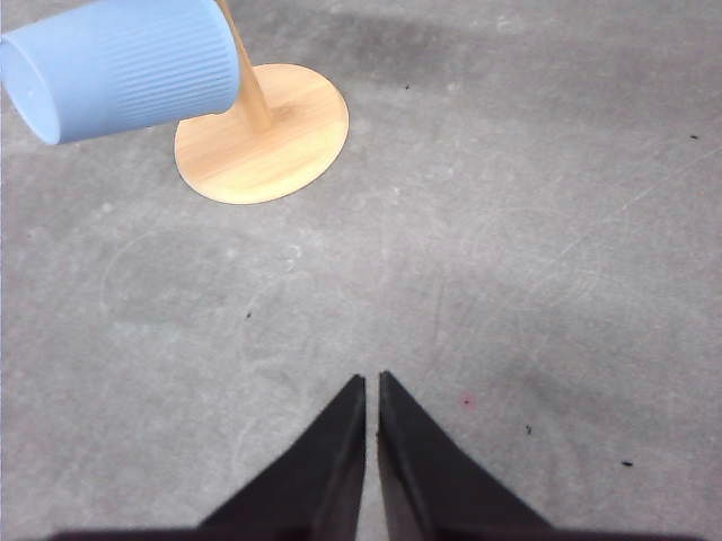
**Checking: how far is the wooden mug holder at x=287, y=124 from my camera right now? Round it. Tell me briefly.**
42cm, roughly.

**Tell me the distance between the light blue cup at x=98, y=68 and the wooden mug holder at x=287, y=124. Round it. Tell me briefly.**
Straight line: 18cm.

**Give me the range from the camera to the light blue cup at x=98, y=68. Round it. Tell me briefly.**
Depth: 26cm.

